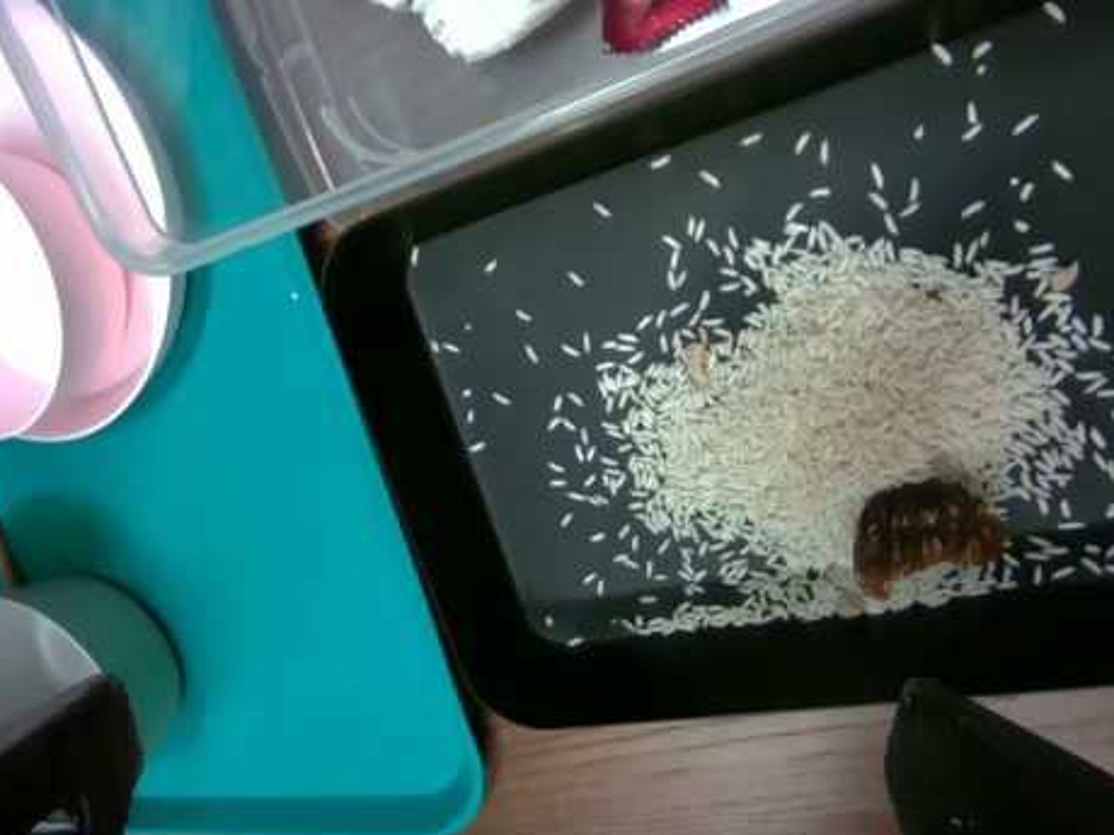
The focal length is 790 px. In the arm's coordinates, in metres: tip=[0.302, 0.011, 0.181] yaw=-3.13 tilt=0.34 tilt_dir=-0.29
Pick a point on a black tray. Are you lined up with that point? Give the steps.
Black tray: pixel (1110, 630)
Spot straight below the gripper: (691, 368)
Gap right in the image ≈ 0.128 m
Gap up in the image ≈ -0.064 m
Image right, in the arm's axes = (cos(yaw), sin(yaw)) = (cos(-3.13), sin(-3.13)) = (-1.000, -0.012)
Image up, in the arm's axes = (-sin(yaw), cos(yaw)) = (0.012, -1.000)
Move = gap right * image right + gap up * image up = 0.128 * (-1.000, -0.012) + (-0.064) * (0.012, -1.000) = (-0.129, 0.062) m
New position = tip + move = (0.302, 0.011) + (-0.129, 0.062) = (0.173, 0.073) m
Distance to move = sqrt((-0.129)^2 + 0.062^2) = 0.143 m
Lined up (within 0.02 m)? 0.143 >= 0.02, so no
